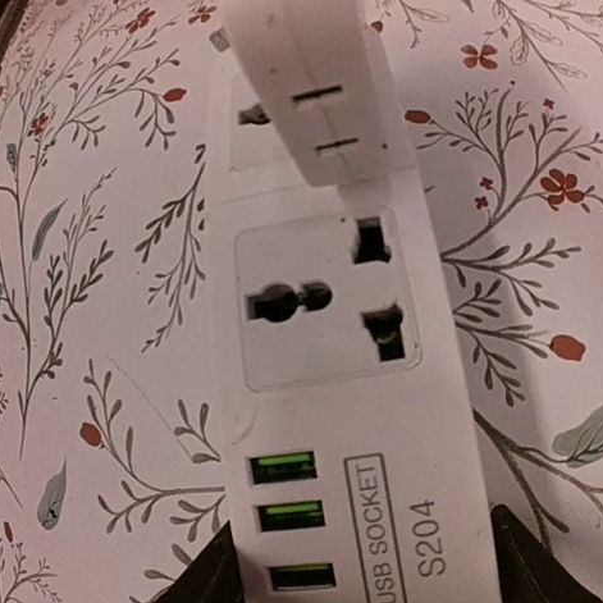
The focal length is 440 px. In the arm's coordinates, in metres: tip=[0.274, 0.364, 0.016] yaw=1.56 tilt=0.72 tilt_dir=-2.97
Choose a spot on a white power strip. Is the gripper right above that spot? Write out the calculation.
White power strip: pixel (327, 319)
Spot straight below the gripper: (371, 530)
Gap right in the image ≈ -0.003 m
Gap up in the image ≈ 0.046 m
Image right, in the arm's axes = (cos(yaw), sin(yaw)) = (cos(1.56), sin(1.56)) = (0.011, 1.000)
Image up, in the arm's axes = (-sin(yaw), cos(yaw)) = (-1.000, 0.011)
Move = gap right · image right + gap up · image up = -0.003 · (0.011, 1.000) + 0.046 · (-1.000, 0.011) = (-0.046, -0.002) m
Goal = tip + move = (0.274, 0.364) + (-0.046, -0.002) = (0.228, 0.362) m
Length of the move = √((-0.046)² + (-0.002)²) = 0.046 m
Lined up (within 0.02 m)? 0.046 ≥ 0.02, so no
